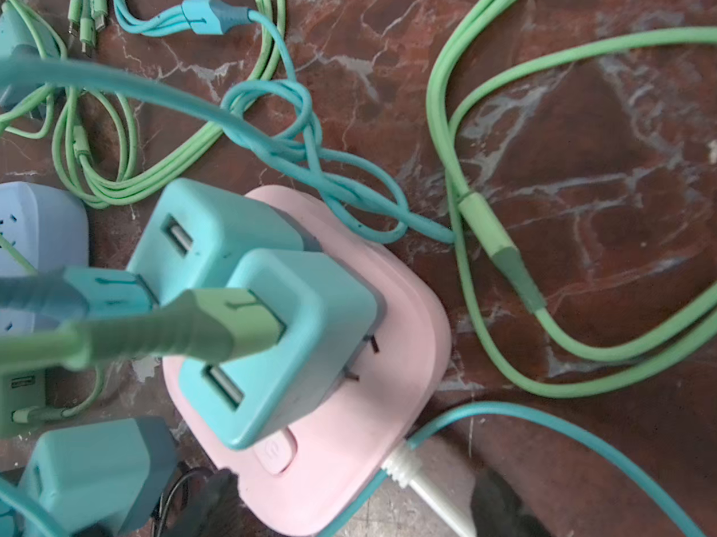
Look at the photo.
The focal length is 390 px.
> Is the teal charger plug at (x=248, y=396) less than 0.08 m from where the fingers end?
yep
